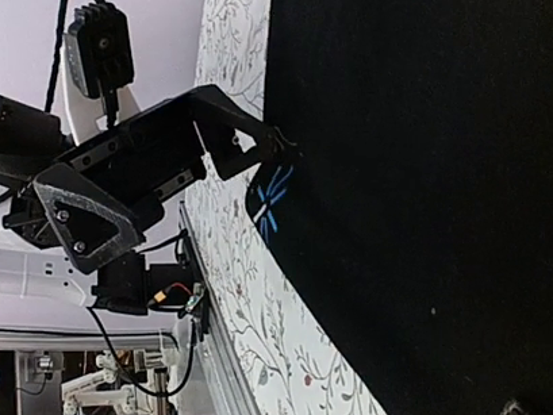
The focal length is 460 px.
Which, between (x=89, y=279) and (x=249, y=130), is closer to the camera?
(x=249, y=130)

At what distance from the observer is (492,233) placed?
11.4 cm

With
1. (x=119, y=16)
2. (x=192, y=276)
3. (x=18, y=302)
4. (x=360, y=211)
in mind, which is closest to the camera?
(x=360, y=211)

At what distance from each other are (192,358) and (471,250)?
655 millimetres

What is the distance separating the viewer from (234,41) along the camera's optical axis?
1.518 feet

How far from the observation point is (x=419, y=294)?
0.147m

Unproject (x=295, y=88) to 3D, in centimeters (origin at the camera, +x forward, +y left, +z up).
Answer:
(24.8, -1.0, 6.5)

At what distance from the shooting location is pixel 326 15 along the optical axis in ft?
0.706

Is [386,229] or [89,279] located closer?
[386,229]

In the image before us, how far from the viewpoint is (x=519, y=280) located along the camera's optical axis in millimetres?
104

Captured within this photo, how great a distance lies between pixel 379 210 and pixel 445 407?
78 mm

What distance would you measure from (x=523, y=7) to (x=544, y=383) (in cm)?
9.5

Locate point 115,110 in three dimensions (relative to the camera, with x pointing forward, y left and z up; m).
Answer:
(0.277, 0.102, 0.061)

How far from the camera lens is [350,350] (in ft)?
0.624

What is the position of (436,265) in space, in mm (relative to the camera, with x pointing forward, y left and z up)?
(139, -50, -18)

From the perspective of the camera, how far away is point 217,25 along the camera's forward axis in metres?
0.564

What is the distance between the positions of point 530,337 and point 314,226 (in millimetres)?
135

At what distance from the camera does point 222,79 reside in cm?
50.5

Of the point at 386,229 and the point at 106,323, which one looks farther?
the point at 106,323

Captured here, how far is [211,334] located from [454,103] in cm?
49.4

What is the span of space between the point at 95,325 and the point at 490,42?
0.909 meters

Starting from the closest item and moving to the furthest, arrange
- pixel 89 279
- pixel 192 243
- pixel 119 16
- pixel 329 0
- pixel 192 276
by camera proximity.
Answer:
pixel 329 0 → pixel 119 16 → pixel 89 279 → pixel 192 276 → pixel 192 243

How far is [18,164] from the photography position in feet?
0.983
